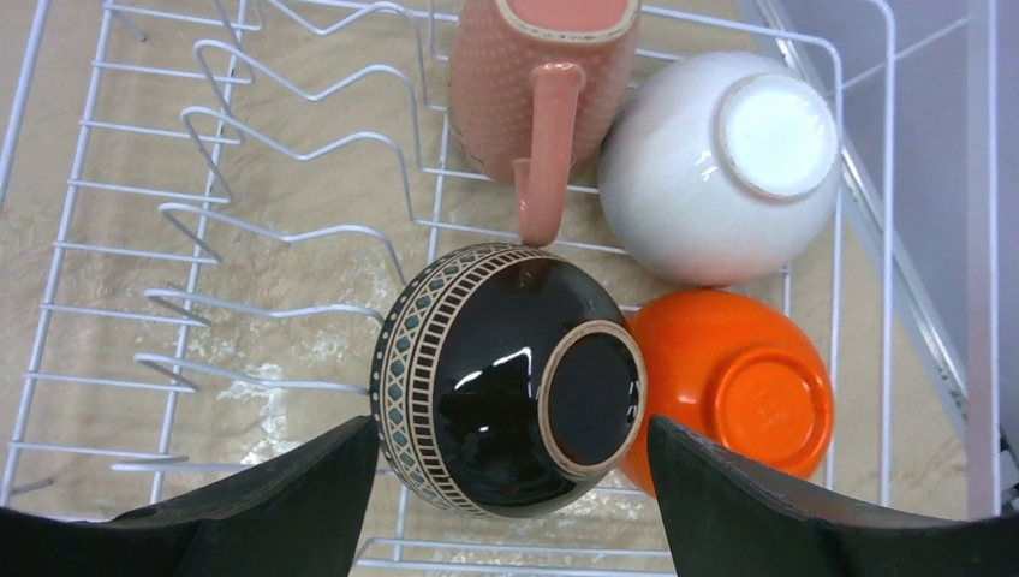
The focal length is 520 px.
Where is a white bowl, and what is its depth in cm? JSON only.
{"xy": [720, 162], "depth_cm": 21.2}
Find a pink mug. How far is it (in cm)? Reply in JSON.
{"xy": [542, 51], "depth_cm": 17.1}
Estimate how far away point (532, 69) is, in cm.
17.7
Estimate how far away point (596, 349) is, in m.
0.178
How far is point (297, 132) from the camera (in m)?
0.276
